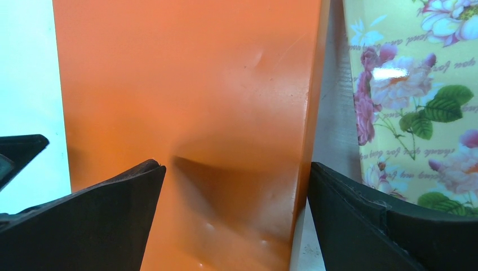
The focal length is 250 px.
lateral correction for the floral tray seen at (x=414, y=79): Right
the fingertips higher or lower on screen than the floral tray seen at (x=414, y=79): Lower
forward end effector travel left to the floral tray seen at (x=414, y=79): 0.04 m
